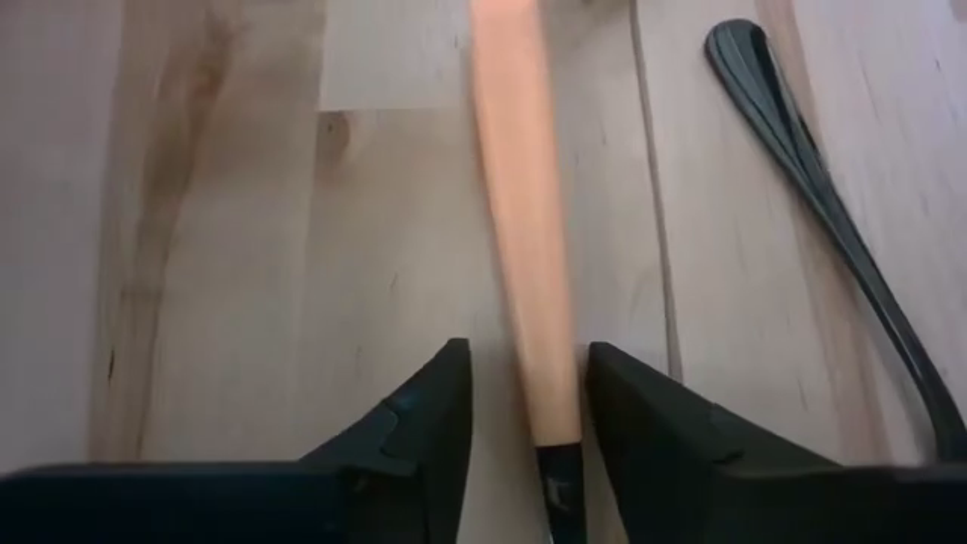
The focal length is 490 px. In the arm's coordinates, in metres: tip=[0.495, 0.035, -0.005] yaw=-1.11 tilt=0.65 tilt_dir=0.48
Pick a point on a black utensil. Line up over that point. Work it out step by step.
Black utensil: at (818, 180)
Where the gripper would land: (532, 361)
Offset right in the picture ≈ 0.071 m
Offset up in the picture ≈ 0.044 m
Picture right, in the arm's axes = (cos(yaw), sin(yaw)) = (cos(-1.11), sin(-1.11)) = (0.445, -0.896)
Picture up, in the arm's axes = (-sin(yaw), cos(yaw)) = (0.896, 0.445)
Move = offset right × picture right + offset up × picture up = 0.071 × (0.445, -0.896) + 0.044 × (0.896, 0.445) = (0.071, -0.044) m
New position = tip + move = (0.495, 0.035) + (0.071, -0.044) = (0.566, -0.009) m
Length of the move = √(0.071² + (-0.044)²) = 0.084 m
Lined up already (within 0.02 m)? 0.084 ≥ 0.02, so no
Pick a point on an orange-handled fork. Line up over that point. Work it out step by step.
Orange-handled fork: at (520, 227)
Where the gripper would land: (532, 361)
Offset right in the picture ≈ -0.003 m
Offset up in the picture ≈ 0.026 m
Picture right, in the arm's axes = (cos(yaw), sin(yaw)) = (cos(-1.11), sin(-1.11)) = (0.445, -0.896)
Picture up, in the arm's axes = (-sin(yaw), cos(yaw)) = (0.896, 0.445)
Move = offset right × picture right + offset up × picture up = -0.003 × (0.445, -0.896) + 0.026 × (0.896, 0.445) = (0.022, 0.014) m
New position = tip + move = (0.495, 0.035) + (0.022, 0.014) = (0.517, 0.049) m
Length of the move = √(0.022² + 0.014²) = 0.026 m
Lined up already (within 0.02 m)? 0.026 ≥ 0.02, so no
